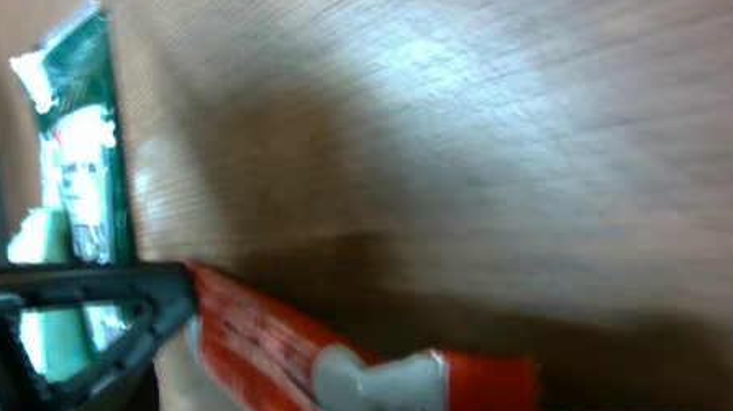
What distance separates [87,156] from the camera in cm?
21.7

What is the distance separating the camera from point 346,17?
0.105 metres

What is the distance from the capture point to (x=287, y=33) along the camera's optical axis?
120 millimetres

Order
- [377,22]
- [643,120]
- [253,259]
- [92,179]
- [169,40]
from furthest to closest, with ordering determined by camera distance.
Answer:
1. [92,179]
2. [169,40]
3. [253,259]
4. [377,22]
5. [643,120]

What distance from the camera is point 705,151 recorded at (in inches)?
2.59

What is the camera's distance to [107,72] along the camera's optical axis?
20.9 cm

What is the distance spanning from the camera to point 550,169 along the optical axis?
0.080 m

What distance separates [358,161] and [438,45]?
0.029m

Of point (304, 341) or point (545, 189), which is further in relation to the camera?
point (304, 341)

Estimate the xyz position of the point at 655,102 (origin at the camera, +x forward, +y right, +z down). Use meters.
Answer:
(0.069, 0.035, -0.013)

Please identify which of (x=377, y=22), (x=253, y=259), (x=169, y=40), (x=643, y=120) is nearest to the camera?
(x=643, y=120)

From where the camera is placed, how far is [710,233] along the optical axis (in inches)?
2.63

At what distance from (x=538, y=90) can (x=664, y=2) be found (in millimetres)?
18

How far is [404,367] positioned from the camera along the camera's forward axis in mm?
84

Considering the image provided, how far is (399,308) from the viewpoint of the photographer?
0.107 m

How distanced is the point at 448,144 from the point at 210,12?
0.291ft

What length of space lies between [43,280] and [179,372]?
0.258 feet

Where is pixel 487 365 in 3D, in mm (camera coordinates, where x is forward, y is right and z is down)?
(79, 17, 23)

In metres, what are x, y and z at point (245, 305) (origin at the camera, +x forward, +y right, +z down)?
(0.136, -0.032, 0.026)

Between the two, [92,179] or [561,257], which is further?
[92,179]

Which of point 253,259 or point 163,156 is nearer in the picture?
point 253,259
